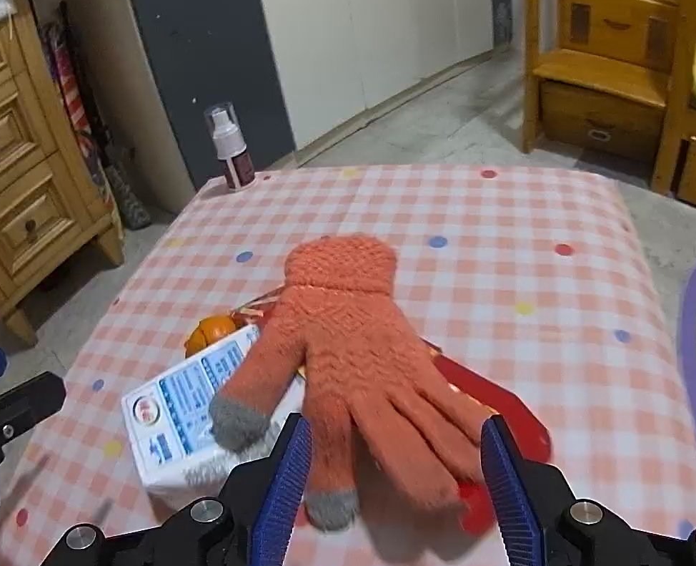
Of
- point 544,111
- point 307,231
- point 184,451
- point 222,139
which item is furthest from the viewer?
point 544,111

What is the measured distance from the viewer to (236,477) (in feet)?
0.28

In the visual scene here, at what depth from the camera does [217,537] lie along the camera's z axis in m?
0.07

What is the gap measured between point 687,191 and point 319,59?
119.9cm

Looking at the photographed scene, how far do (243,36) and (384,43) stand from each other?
0.66 meters

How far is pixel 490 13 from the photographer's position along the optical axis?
1.99 metres

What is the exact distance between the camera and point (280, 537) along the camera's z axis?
81 millimetres

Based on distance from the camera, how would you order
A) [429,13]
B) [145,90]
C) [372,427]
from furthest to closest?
[429,13] > [145,90] > [372,427]

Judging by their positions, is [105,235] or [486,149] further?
[486,149]

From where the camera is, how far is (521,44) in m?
2.27

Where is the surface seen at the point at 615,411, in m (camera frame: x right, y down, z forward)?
(0.147, 0.069, 0.204)

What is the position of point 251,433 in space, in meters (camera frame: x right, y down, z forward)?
(-0.047, 0.070, 0.197)

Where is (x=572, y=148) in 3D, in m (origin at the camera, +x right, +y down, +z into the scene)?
(0.728, -0.462, 1.282)

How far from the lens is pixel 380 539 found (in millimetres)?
183

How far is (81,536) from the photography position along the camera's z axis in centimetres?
6.3

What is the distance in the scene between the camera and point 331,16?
1271 millimetres

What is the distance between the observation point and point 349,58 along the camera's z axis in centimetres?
141.5

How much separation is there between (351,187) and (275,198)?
7.9cm

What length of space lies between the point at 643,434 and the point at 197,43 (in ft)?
3.92

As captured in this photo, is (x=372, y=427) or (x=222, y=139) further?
(x=222, y=139)

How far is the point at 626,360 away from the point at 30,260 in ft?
4.16

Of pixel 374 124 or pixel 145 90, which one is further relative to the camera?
pixel 374 124

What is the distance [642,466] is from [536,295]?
0.14m
